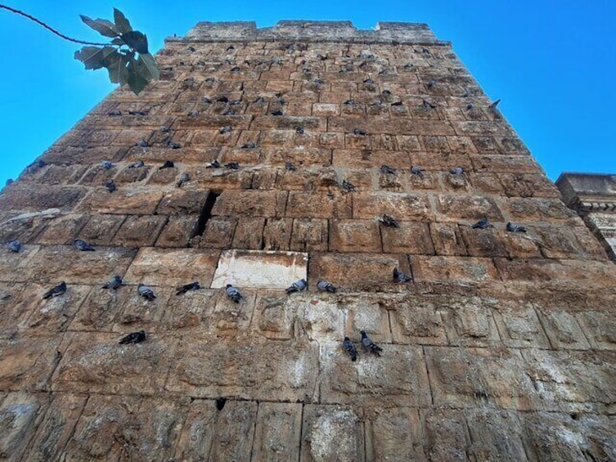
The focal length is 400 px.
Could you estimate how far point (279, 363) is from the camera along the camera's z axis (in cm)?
222

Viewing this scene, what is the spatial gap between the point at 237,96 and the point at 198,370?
149 inches

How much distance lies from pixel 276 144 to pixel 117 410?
2.76 m

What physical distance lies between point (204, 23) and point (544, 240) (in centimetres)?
736

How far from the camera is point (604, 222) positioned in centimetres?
354

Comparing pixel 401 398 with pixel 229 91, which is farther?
pixel 229 91

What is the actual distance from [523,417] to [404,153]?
258 centimetres

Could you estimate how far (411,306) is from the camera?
2.51m

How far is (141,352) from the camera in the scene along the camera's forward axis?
7.51ft

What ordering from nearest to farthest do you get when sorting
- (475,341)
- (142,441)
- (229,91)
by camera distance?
(142,441) → (475,341) → (229,91)

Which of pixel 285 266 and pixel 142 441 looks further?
pixel 285 266

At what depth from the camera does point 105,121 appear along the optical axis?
4.51 m

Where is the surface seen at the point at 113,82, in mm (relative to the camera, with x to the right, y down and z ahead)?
(-1146, -872, 2406)

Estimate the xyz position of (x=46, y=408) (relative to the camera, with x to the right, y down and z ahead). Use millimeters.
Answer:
(-1308, 888, 2047)

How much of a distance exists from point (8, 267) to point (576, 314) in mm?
3729

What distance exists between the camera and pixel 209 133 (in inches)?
168

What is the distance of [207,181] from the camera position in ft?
11.8

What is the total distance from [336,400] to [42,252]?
233cm

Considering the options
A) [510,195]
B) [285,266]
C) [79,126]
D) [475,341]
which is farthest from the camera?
[79,126]

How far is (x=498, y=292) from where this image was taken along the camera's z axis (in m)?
2.60

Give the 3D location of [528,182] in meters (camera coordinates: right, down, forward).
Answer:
(1.96, -0.43, 3.55)

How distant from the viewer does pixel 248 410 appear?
6.61 feet
